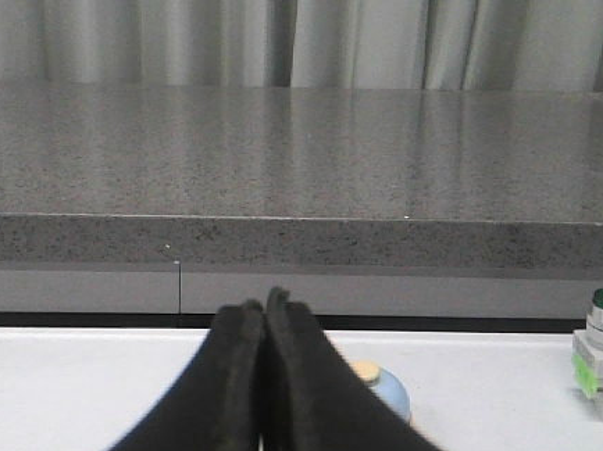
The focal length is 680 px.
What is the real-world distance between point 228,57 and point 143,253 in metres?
0.670

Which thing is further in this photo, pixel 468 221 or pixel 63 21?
pixel 63 21

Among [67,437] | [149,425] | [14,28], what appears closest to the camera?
[149,425]

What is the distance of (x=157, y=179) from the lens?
61.2 cm

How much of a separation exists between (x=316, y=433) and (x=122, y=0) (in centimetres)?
111.7

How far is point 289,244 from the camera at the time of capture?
1.753 ft

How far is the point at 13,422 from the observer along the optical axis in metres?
0.438

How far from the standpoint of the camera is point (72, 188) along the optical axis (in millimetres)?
578

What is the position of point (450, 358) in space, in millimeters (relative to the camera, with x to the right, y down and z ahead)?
(113, 101, 534)

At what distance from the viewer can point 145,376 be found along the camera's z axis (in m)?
0.493

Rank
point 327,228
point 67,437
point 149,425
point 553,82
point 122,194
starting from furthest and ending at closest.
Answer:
1. point 553,82
2. point 122,194
3. point 327,228
4. point 67,437
5. point 149,425

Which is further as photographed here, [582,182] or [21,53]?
[21,53]

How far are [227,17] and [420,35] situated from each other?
12.35 inches

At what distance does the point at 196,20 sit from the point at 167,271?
25.95 inches

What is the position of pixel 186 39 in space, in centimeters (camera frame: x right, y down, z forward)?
(-18.6, -30.2, 108.4)

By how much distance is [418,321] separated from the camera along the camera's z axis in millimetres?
572

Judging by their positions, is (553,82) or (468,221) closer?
(468,221)

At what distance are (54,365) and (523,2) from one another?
96.4 centimetres

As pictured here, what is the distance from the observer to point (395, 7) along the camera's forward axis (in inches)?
42.25

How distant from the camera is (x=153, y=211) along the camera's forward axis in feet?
1.735

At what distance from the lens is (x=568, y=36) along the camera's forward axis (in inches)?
45.28

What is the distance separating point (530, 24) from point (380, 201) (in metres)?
0.741

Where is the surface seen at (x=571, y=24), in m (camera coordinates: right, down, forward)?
(0.443, -0.332, 1.141)
